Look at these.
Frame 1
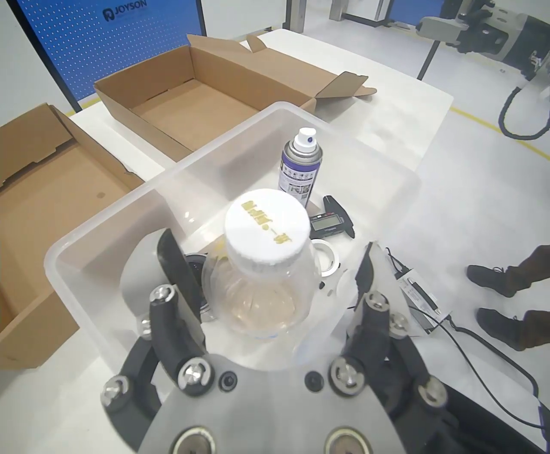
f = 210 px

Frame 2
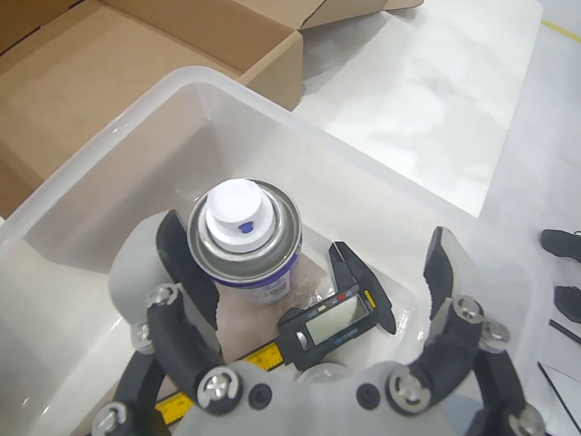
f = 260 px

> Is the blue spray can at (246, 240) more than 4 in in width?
no
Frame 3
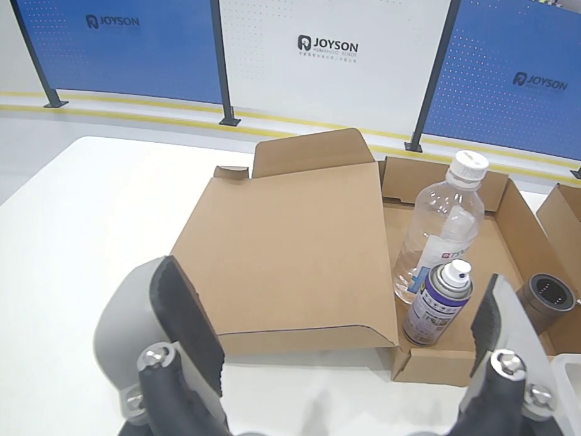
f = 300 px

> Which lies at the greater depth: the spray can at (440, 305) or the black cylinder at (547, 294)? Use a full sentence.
Of the spray can at (440, 305) and the black cylinder at (547, 294), the camera is farther from the black cylinder.
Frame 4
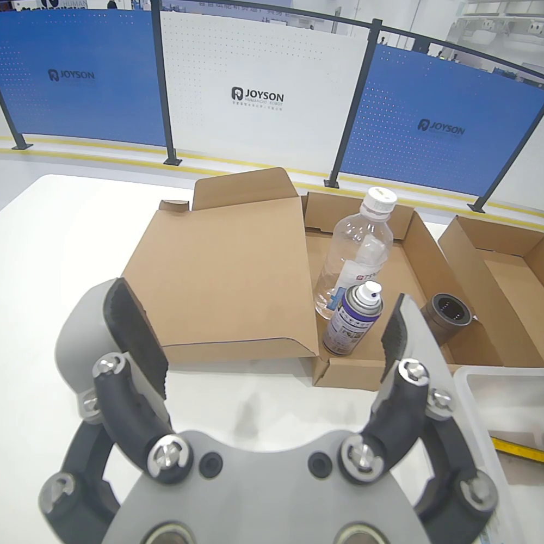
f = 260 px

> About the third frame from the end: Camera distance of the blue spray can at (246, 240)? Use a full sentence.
The z-distance from the camera to the blue spray can at (246, 240) is 3.7 in.
